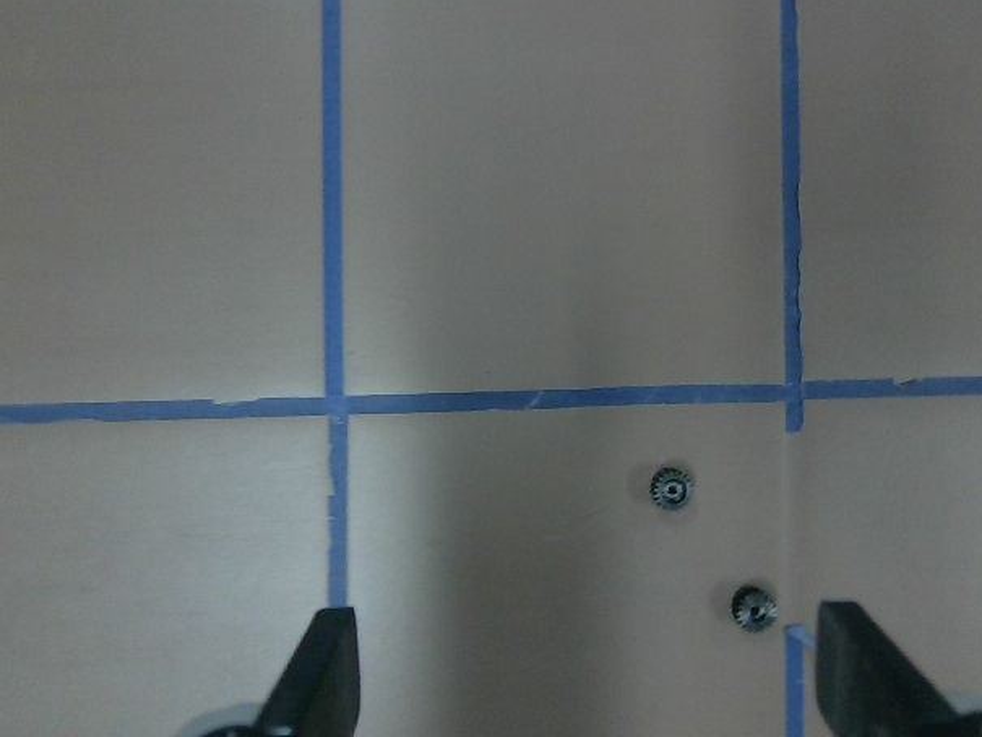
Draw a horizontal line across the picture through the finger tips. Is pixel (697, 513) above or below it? above
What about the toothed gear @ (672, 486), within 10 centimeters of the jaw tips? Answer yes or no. no
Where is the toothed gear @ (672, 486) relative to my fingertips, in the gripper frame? right: 6.4 centimeters, down: 4.1 centimeters, forward: 23.3 centimeters
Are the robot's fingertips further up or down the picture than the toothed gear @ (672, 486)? down
